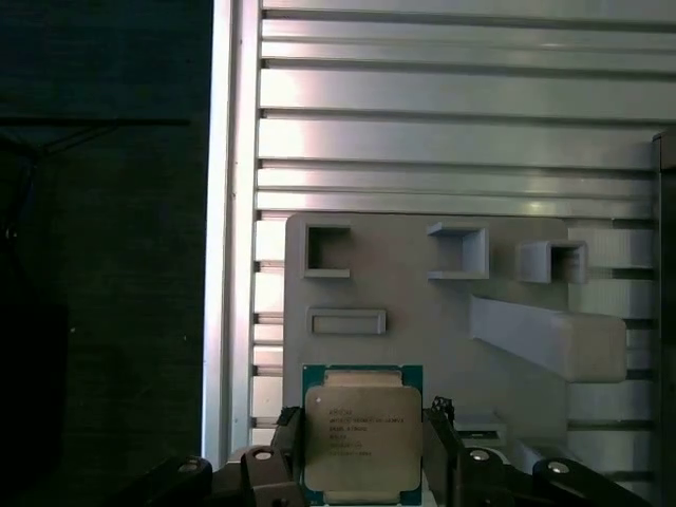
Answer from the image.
**Judging from the image, how far is the grey tray at [423, 279] from pixel [567, 63] (inches)?**
roughly 8.2 inches

**Is it the case that the grey tray at [423, 279] lies farther from the camera than pixel [163, 296]? True or false?**
false

**In terms of distance to the camera, which is greater: pixel [598, 301] or pixel [615, 342]?**
pixel [598, 301]

**How far off is pixel [240, 227] from whoever took this picture (inches)?**
roughly 12.8 inches

**depth from camera for pixel [567, 63]
I need it in inches.**
roughly 13.0 inches

